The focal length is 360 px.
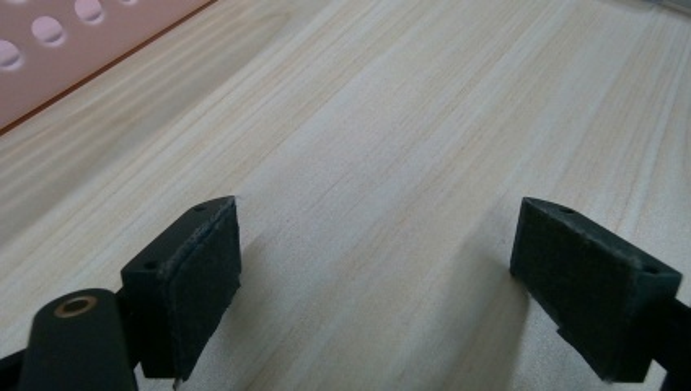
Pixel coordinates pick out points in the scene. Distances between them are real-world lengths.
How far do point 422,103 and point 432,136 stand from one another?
0.016 meters

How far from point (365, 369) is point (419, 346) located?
0.016 metres

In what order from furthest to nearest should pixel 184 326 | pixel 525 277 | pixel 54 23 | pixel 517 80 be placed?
pixel 517 80 → pixel 54 23 → pixel 525 277 → pixel 184 326

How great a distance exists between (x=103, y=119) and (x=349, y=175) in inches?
3.69

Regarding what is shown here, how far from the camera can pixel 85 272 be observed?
103mm

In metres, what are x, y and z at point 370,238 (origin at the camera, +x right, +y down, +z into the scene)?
(0.008, 0.013, 0.109)

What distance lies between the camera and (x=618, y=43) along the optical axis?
15.0cm

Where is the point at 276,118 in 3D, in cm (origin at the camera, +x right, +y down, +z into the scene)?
(-2.6, -2.9, 13.1)

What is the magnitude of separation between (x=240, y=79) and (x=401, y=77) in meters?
0.064

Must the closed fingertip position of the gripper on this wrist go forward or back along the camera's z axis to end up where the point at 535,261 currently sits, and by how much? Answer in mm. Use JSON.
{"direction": "back", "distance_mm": 30}

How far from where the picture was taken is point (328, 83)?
139 millimetres

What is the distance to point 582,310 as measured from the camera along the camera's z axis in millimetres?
70

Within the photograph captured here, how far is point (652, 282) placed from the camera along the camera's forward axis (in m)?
0.058

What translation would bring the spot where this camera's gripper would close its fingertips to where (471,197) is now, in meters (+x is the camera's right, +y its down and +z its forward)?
(0.032, -0.007, 0.002)

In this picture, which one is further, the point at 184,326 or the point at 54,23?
the point at 54,23

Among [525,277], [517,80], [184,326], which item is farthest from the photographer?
[517,80]

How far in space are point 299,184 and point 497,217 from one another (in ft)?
0.214

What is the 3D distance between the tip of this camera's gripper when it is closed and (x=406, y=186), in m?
0.015

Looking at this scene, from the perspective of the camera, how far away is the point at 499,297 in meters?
0.101

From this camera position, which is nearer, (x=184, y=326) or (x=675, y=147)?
(x=184, y=326)

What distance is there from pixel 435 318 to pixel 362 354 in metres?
0.023

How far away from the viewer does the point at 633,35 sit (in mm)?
153

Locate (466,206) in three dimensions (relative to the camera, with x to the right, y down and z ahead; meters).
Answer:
(0.039, 0.003, 0.114)

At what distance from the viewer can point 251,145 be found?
125mm

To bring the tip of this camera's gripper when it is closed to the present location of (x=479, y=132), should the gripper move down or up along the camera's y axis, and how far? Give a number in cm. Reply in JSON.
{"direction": "up", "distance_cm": 3.0}

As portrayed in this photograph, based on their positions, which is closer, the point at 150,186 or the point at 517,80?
the point at 150,186

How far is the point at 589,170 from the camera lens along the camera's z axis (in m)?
0.121
